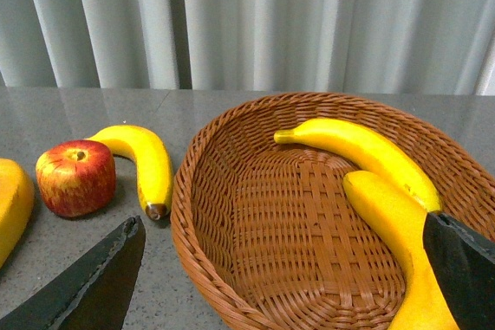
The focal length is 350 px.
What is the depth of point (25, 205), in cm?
32.0
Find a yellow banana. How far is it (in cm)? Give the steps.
Location: (361, 145)
Edge pixels: (299, 125), (433, 185)
Span in pixels = sqrt((433 - 299)^2 + (185 - 125)^2) = 147 px
Real span: about 15.9 cm
Distance = focal length * real span / span in pixels = 350 * 15.9 / 147 = 37.9 cm
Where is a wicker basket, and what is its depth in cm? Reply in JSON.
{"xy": [275, 248], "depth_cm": 28.5}
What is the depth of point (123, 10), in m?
0.614
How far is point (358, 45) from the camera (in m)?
0.628
